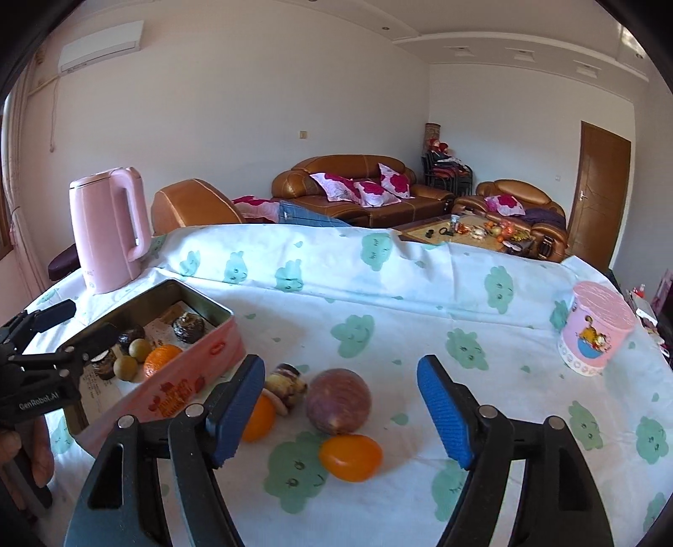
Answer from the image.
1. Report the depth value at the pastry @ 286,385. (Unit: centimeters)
18.1 cm.
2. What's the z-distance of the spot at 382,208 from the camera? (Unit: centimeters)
229.2 cm.
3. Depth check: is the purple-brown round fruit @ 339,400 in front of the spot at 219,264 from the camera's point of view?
Yes.
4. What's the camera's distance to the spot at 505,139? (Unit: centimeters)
275.9 cm.
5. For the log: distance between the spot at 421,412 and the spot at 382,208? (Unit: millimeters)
2296 mm.
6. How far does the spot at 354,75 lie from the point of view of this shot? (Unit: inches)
92.9 in.
